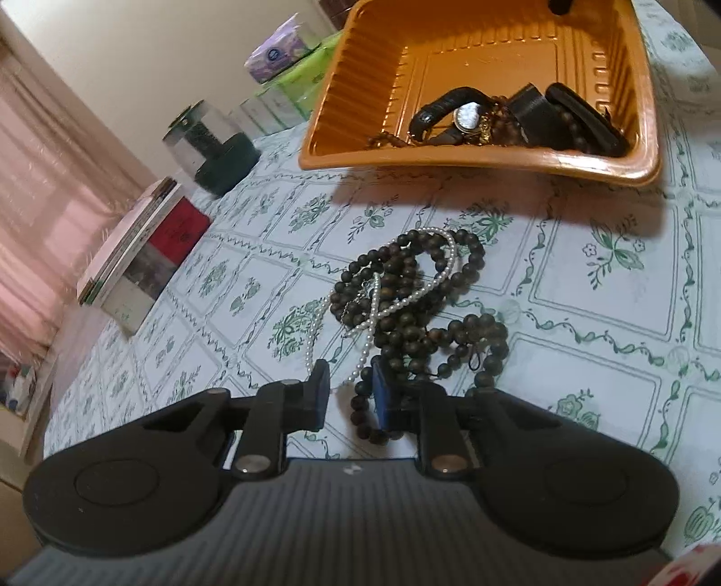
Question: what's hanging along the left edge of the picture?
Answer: it's a sheer curtain.

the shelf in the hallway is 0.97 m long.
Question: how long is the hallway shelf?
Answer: the hallway shelf is 0.97 m long.

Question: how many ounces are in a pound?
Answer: 16 ounces

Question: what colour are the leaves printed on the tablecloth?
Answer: green

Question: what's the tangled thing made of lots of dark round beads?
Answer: a beaded necklace

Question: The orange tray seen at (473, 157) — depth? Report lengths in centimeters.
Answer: That's 15.8 cm.

